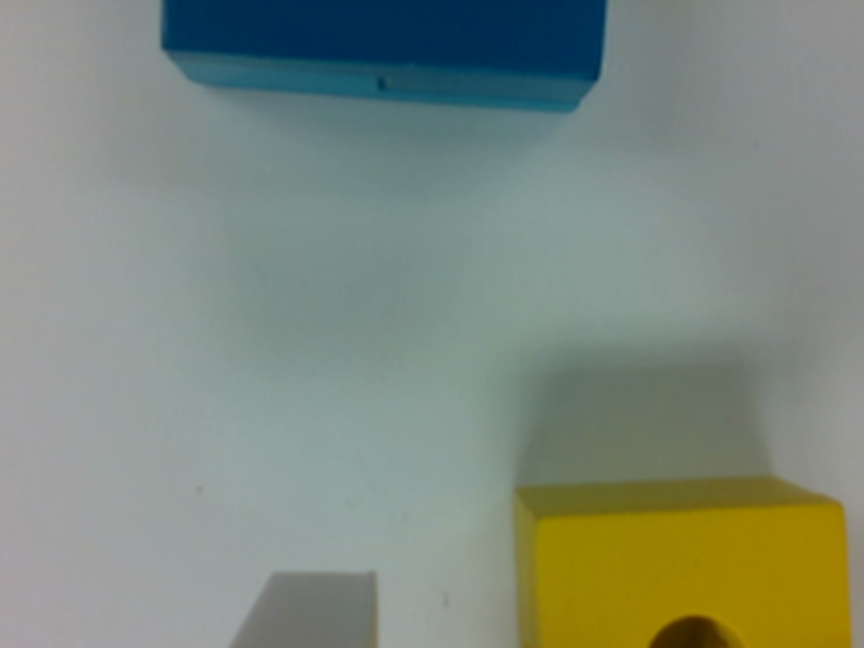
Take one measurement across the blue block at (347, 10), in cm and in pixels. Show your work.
Real span ≈ 6.4 cm
Edge pixels: (162, 10), (603, 10)
Span in the image = 603 - 162 = 441 px
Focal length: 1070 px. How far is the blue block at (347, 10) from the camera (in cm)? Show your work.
Distance = focal length · real span / span in the image = 1070 · 6.4 / 441 = 15.5 cm
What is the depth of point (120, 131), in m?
0.18
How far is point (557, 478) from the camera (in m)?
0.19
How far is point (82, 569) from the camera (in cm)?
18.4
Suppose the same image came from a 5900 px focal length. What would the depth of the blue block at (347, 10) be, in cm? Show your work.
Distance = focal length · real span / span in the image = 5900 · 6.4 / 441 = 85.6 cm
